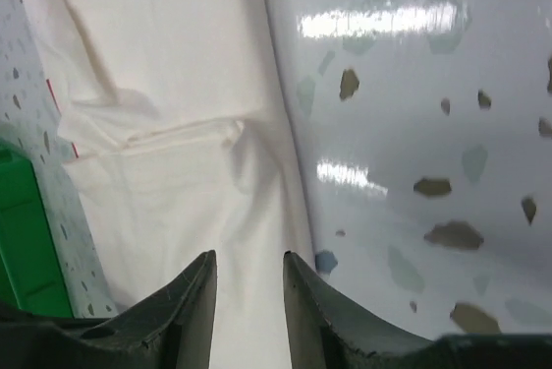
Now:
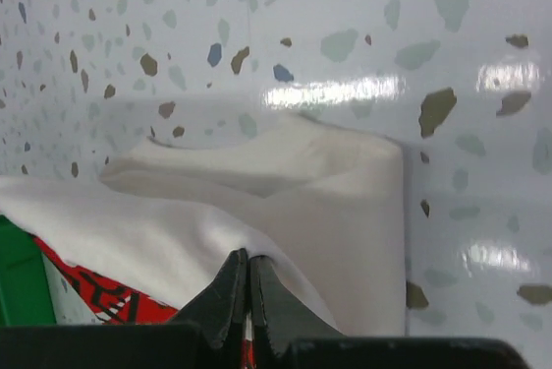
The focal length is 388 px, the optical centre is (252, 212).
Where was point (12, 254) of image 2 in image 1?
[6, 196]
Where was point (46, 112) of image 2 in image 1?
[30, 32]
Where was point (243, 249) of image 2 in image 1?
moved
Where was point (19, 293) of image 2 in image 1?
[16, 238]
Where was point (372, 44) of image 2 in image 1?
out of view
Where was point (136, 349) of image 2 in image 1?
on the gripper
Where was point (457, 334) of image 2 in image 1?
on the gripper
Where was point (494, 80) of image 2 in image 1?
out of view
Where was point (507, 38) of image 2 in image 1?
out of view
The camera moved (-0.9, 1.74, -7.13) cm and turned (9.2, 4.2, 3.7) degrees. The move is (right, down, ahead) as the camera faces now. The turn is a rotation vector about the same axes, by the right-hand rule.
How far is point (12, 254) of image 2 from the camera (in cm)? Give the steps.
Same point in image 1: (6, 196)
Lens distortion: small
Without the rotation = (6, 196) rotated by (-9.2, -4.2, -3.7) degrees = (-37, 277)
Shift in x = -37 - 12 = -49 px
Pixels from centre = -37 - 252 = -289 px
Depth = (focal length × move right - pixels from centre × move ahead) / shift = (388 × (-0.9) - (-289) × (-7.13)) / (-49) = (-349.2 - 2060.57) / (-49) = -2409.77 / (-49) = 49.2 cm
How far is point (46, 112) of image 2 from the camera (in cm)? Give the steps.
Same point in image 1: (30, 32)
Lens distortion: small
Without the rotation = (30, 32) rotated by (-9.2, -4.2, -3.7) degrees = (-5, 112)
Shift in x = -5 - 46 = -51 px
Pixels from centre = -5 - 252 = -257 px
Depth = (focal length × move right - pixels from centre × move ahead) / shift = (388 × (-0.9) - (-257) × (-7.13)) / (-51) = (-349.2 - 1832.41) / (-51) = -2181.61 / (-51) = 42.8 cm
